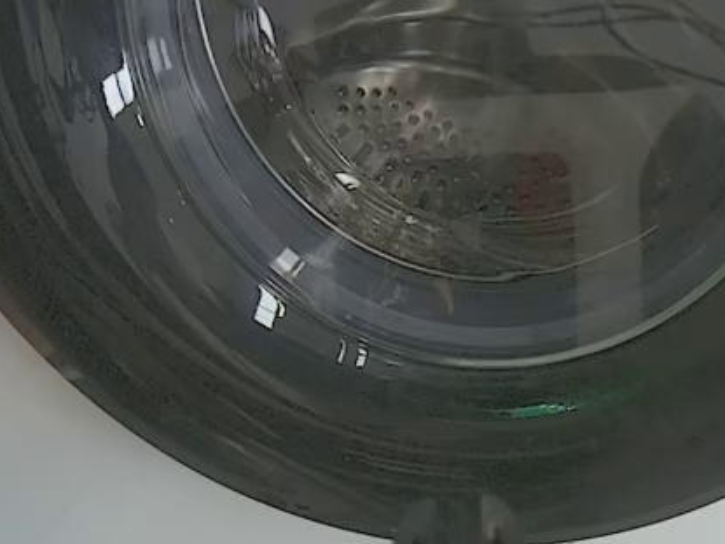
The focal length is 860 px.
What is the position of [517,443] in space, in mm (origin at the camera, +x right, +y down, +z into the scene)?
(79, 87, 415)

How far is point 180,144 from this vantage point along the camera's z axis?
0.418 meters

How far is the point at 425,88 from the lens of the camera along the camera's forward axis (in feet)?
1.297

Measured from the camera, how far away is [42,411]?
0.480m

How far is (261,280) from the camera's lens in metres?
0.435

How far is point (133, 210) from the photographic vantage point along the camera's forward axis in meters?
0.398

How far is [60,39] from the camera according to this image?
1.203 feet

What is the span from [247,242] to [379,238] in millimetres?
65

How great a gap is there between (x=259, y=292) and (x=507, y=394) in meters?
0.132

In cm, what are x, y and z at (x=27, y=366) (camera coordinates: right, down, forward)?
(-17.3, 5.1, 46.7)

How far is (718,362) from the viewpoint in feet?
1.251

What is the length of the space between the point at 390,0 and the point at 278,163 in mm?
92

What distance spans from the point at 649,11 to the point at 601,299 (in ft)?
0.435

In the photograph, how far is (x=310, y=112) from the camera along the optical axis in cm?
40.9

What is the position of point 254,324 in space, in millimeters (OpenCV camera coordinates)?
(-50, 27, 421)

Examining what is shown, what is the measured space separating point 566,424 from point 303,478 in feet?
0.450

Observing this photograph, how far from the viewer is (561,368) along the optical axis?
0.407 meters

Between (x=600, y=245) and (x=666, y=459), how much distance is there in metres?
0.110
